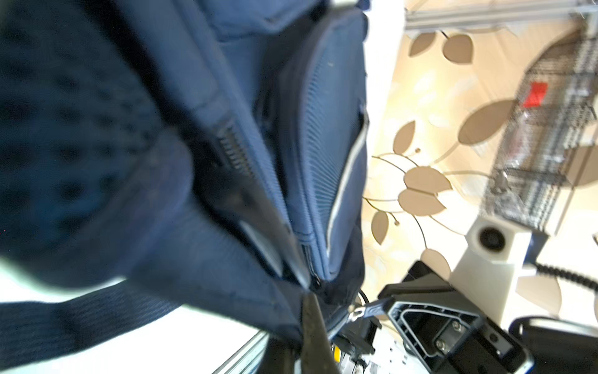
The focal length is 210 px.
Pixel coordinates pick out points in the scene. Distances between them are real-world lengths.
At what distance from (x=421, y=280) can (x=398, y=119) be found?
1.971ft

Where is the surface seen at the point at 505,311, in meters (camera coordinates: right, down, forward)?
(0.187, 0.106, 0.188)

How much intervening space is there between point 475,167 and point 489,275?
1.708 ft

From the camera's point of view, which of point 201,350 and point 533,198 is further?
point 533,198

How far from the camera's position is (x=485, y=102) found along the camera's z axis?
577 millimetres

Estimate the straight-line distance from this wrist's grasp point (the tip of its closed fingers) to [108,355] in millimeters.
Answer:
170

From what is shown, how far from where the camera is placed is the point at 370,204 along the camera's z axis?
0.74m

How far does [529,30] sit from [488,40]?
0.08 metres

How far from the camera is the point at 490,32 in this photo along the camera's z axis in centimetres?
56.9

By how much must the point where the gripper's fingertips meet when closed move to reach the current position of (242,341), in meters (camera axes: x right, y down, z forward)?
(-0.082, 0.160, 0.211)

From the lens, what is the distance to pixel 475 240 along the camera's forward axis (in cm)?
20.7

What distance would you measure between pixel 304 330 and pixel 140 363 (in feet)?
0.66

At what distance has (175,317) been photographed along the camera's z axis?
19.9 cm

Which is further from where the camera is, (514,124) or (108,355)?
(514,124)

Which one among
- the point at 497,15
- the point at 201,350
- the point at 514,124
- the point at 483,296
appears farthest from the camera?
the point at 497,15

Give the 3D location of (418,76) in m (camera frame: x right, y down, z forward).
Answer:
(0.377, -0.323, 0.659)

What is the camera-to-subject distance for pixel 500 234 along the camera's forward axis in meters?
0.19

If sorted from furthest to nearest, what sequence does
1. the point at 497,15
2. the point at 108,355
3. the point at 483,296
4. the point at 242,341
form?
the point at 497,15 → the point at 242,341 → the point at 483,296 → the point at 108,355

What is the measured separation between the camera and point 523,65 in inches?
21.10

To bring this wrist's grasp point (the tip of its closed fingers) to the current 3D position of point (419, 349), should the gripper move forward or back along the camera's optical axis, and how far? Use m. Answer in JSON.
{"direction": "forward", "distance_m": 0.103}

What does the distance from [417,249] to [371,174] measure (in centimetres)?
26.9

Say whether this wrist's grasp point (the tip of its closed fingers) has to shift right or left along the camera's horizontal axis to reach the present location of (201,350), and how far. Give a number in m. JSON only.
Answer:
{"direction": "left", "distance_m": 0.111}

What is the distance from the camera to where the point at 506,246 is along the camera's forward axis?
186mm

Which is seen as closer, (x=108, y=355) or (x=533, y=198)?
(x=108, y=355)

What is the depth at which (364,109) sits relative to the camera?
24.9 cm

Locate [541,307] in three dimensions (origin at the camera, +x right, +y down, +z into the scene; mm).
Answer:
(611, 286, 524)

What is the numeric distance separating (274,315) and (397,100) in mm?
765
